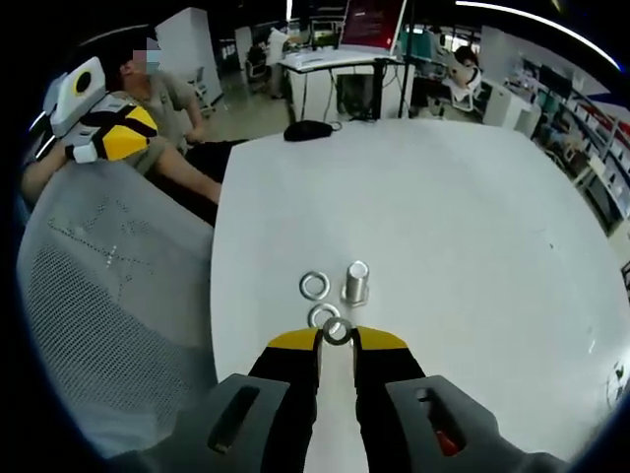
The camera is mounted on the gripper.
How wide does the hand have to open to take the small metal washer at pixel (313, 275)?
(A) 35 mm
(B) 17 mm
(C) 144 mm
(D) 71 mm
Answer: A
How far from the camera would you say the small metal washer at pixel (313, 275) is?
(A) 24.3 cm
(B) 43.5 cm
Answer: A
